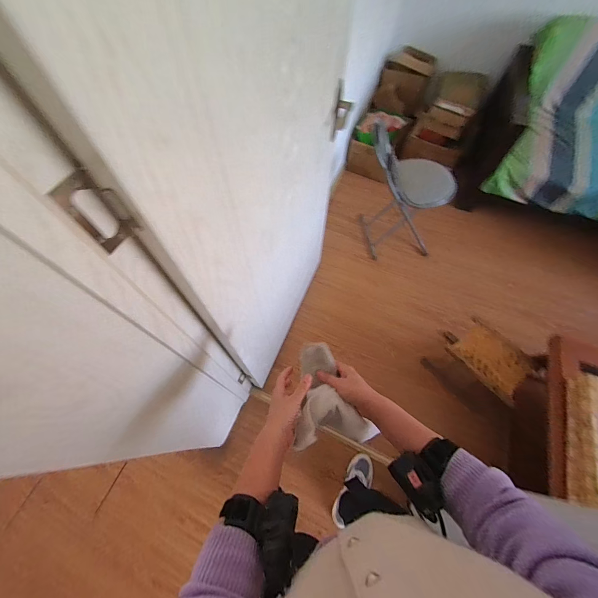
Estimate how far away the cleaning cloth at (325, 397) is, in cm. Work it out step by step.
Edges: (310, 343), (310, 445)
True size ≈ 19.8 cm
Size in pixels = 445 - 343 = 102 px
Focal length ≈ 280 px
Depth = focal length × true size / size in pixels = 280 × 19.8 / 102 = 54.4 cm
